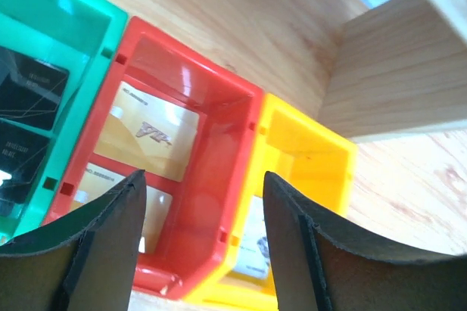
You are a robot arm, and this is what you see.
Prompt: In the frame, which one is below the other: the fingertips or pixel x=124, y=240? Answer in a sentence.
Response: In the frame, pixel x=124, y=240 is below the fingertips.

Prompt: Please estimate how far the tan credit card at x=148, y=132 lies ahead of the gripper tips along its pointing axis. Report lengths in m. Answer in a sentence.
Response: For the fingertips to be even with the tan credit card at x=148, y=132, the arm must advance 0.109 m.

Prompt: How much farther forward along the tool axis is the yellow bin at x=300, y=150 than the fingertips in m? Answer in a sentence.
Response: Only counting the approach direction, the yellow bin is forward of the fingertip plane by 0.130 m.

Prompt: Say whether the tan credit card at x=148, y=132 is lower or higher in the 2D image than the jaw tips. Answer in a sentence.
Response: In the 2D image, the tan credit card at x=148, y=132 appears higher than the jaw tips.

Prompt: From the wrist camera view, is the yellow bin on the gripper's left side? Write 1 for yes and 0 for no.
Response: 0

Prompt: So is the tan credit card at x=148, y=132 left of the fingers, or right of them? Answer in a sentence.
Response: To line up with the tan credit card at x=148, y=132, the gripper must shift left.

